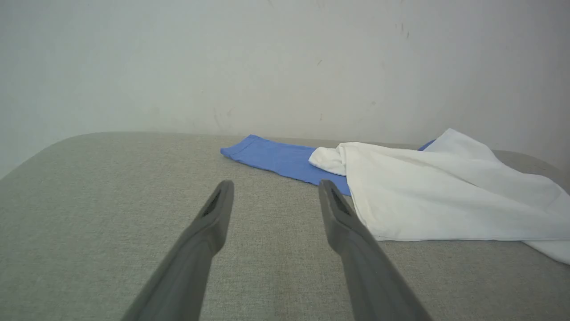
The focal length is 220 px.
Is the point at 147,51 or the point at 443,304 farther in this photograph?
the point at 147,51

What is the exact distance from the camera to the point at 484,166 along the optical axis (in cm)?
26.2

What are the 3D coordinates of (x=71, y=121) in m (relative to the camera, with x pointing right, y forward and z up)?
(-0.566, 0.556, 0.131)

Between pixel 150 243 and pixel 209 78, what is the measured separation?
1.348 ft

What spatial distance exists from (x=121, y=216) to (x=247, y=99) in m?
0.39

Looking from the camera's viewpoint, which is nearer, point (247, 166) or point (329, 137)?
point (247, 166)

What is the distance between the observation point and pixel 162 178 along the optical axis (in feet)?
1.00

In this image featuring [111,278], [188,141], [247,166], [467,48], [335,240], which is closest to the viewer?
[335,240]

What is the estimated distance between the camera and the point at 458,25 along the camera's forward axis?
456mm

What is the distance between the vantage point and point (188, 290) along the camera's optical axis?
0.06 m

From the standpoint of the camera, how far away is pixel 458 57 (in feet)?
1.63

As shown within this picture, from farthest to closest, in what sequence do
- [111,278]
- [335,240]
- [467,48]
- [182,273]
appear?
[467,48], [111,278], [335,240], [182,273]

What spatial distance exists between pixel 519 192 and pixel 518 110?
536 millimetres

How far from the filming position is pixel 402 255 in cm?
23.1

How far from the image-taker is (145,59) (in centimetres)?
47.7

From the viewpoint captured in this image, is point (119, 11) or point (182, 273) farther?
point (119, 11)

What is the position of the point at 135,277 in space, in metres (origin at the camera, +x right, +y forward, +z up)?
(-0.136, 0.194, -0.098)

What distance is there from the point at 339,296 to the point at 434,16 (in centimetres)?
57.6

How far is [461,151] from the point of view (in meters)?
0.28

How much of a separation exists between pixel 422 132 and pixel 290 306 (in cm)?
62.1

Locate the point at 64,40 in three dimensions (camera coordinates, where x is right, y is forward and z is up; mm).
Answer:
(-478, 442, 284)

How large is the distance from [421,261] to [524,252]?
5.78 inches

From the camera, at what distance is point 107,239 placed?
223 mm
